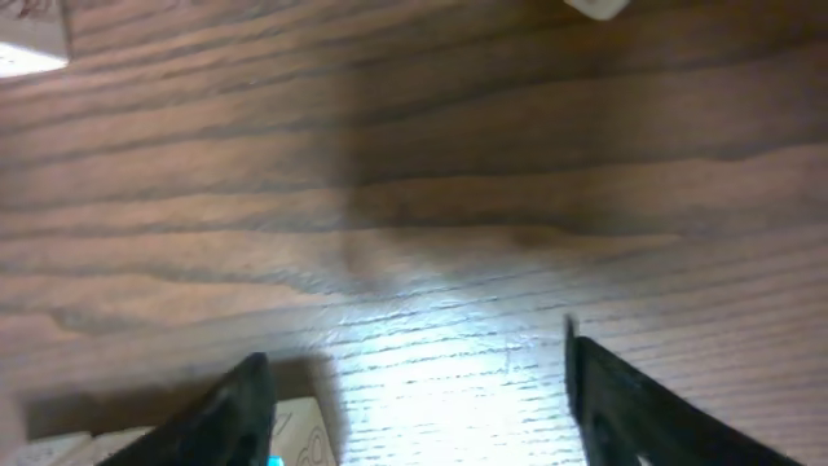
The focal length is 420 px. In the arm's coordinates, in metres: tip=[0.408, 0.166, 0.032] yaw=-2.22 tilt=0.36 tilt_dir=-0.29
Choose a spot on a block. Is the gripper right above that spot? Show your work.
Block: pixel (300, 444)
Where the gripper would land: (426, 330)
Offset right in the picture ≈ -0.036 m
Offset up in the picture ≈ -0.031 m
Picture right, in the arm's axes = (cos(yaw), sin(yaw)) = (cos(-2.22), sin(-2.22)) = (-0.605, -0.797)
Picture up, in the arm's axes = (-sin(yaw), cos(yaw)) = (0.797, -0.605)
Move = offset right × picture right + offset up × picture up = -0.036 × (-0.605, -0.797) + (-0.031) × (0.797, -0.605) = (-0.003, 0.047) m
New position = tip + move = (0.408, 0.166) + (-0.003, 0.047) = (0.405, 0.213) m
Length of the move = √((-0.003)² + 0.047²) = 0.047 m
Lined up (within 0.02 m)? 0.047 ≥ 0.02, so no
